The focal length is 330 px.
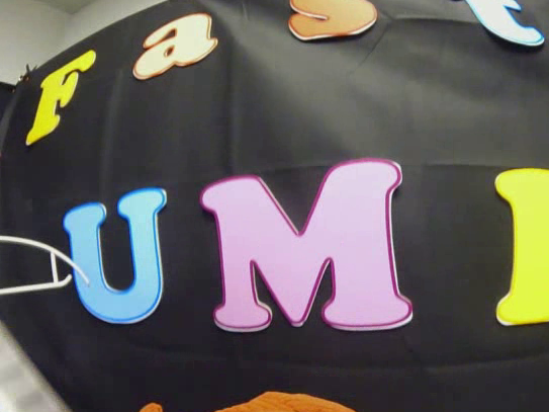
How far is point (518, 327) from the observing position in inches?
14.11

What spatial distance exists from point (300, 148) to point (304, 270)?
0.225 m

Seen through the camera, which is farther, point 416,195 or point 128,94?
point 128,94

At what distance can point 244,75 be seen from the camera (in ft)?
1.921

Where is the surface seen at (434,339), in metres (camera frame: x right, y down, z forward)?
(0.238, 0.219, 0.396)

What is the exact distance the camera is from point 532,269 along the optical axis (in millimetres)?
368

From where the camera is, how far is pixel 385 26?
52.3 cm

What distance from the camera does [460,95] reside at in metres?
0.463

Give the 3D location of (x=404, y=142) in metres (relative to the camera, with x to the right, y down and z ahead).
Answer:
(0.202, -0.122, 0.475)

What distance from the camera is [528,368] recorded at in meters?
0.333

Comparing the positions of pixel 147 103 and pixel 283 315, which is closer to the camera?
pixel 283 315

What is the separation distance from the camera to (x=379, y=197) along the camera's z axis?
0.464 meters

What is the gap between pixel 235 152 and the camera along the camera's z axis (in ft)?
1.829

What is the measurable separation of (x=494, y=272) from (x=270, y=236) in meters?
0.358

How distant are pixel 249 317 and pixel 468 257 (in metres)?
0.362

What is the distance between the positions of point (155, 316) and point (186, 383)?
6.11 inches

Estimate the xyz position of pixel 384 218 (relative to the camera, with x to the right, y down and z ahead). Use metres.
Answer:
(0.162, 0.017, 0.456)

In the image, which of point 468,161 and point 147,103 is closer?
point 468,161

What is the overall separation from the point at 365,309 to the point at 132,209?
18.58 inches

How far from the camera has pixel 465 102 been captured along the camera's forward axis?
458 millimetres

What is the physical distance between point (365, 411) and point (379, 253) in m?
0.295
